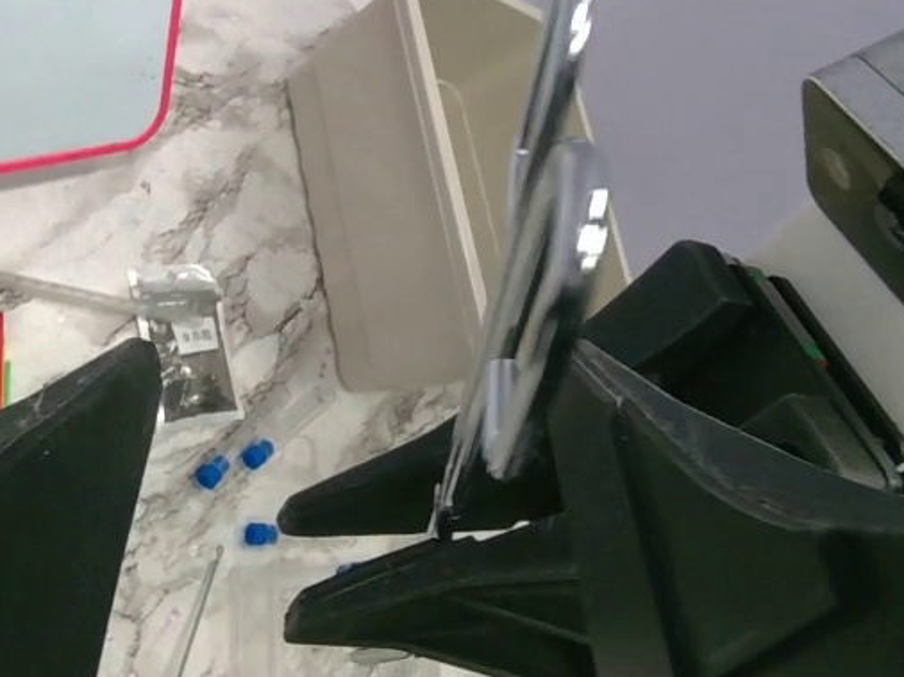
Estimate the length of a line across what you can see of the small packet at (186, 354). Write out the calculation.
Real size ≈ 9.4 cm
Edge pixels: (171, 267), (198, 423)
Size in the image = √((198 - 171)² + (423 - 267)²) = 158 px
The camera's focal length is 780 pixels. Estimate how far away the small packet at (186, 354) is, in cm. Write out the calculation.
Depth = focal length · real size / size in the image = 780 · 9.4 / 158 = 46.4 cm
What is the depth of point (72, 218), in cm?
42.7
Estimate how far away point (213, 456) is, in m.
0.45
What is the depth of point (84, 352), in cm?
41.0
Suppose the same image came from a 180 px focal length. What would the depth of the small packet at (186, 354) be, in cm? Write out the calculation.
Depth = focal length · real size / size in the image = 180 · 9.4 / 158 = 10.7 cm
